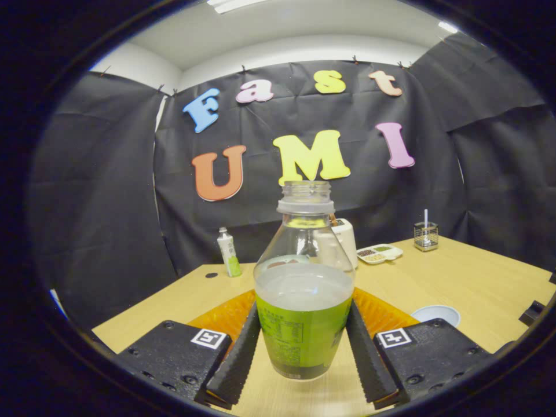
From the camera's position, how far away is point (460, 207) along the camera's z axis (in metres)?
0.672

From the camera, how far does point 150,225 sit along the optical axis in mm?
867

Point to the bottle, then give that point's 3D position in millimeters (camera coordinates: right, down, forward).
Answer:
(303, 289), at (12, 49, 89)

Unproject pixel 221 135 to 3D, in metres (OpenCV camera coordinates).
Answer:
(-0.335, -0.478, 0.961)

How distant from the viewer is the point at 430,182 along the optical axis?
729mm

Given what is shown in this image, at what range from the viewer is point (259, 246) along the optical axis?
88.4cm

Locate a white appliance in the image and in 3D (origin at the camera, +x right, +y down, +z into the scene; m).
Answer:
(344, 238), at (0.204, 0.108, 0.541)

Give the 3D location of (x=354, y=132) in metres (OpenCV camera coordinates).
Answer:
(0.385, -0.460, 0.835)

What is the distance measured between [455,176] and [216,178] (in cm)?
135.0

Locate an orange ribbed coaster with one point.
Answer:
(225, 316)

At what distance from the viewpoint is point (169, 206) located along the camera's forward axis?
0.934 metres

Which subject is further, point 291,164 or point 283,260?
point 291,164

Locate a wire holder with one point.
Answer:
[425,236]

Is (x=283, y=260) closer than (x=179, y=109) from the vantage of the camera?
Yes

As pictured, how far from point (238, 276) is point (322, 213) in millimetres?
678

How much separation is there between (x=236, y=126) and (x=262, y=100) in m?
0.247

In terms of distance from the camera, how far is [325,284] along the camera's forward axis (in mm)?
90

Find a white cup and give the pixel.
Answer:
(436, 314)

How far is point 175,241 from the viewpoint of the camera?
3.104 ft

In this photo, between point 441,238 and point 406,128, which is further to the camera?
point 406,128

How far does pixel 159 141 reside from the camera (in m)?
0.954

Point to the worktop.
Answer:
(469,284)

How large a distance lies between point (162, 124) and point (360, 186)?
133.0 centimetres
